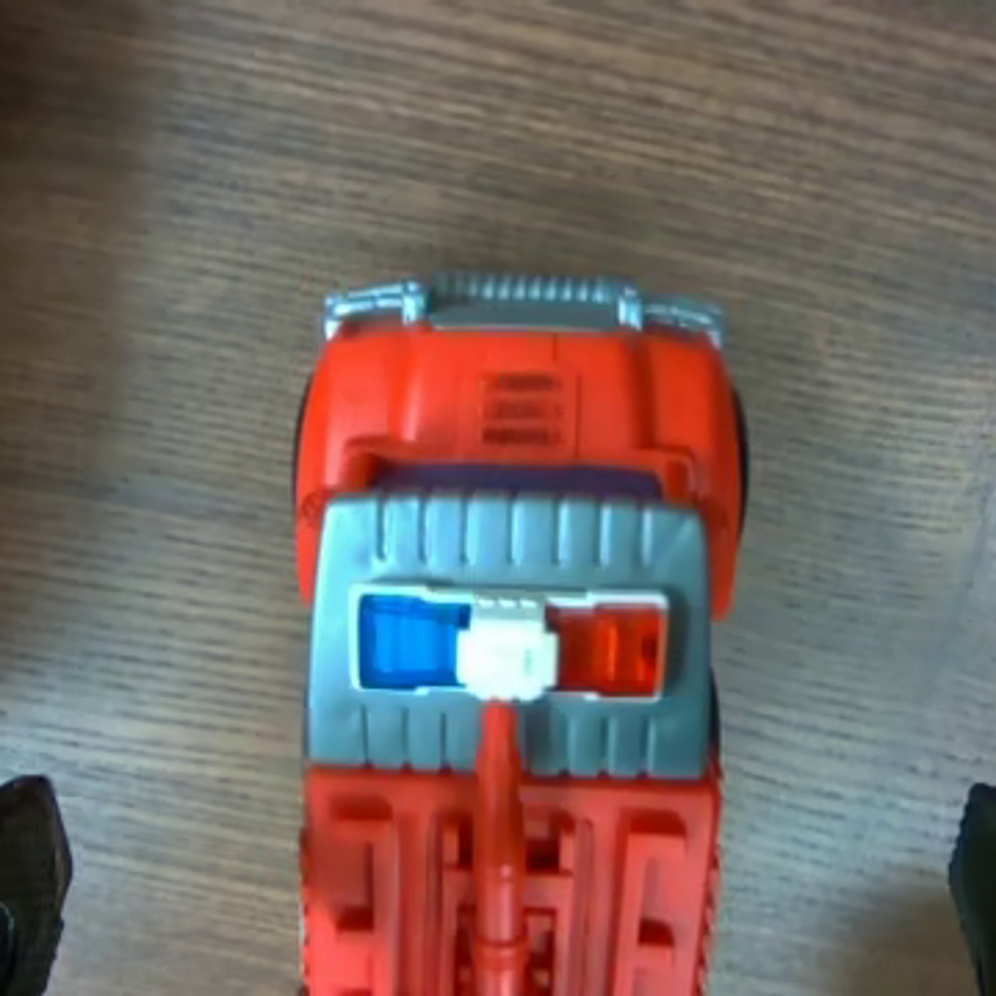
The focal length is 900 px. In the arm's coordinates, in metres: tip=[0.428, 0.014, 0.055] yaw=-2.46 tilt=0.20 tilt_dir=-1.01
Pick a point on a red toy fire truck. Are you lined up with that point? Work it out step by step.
Red toy fire truck: at (513, 665)
Where the gripper would land: (515, 824)
Error right in the picture ≈ -0.001 m
Error up in the picture ≈ 0.020 m
Picture right, in the arm's axes = (cos(yaw), sin(yaw)) = (cos(-2.46), sin(-2.46)) = (-0.777, -0.630)
Picture up, in the arm's axes = (-sin(yaw), cos(yaw)) = (0.630, -0.777)
Move = error right × picture right + error up × picture up = -0.001 × (-0.777, -0.630) + 0.020 × (0.630, -0.777) = (0.013, -0.015) m
Target = tip + move = (0.428, 0.014) + (0.013, -0.015) = (0.441, -0.001) m
Length of the move = √(0.013² + (-0.015)²) = 0.01985 m
Lined up (within 0.02 m)? 0.01985 < 0.02, so yes
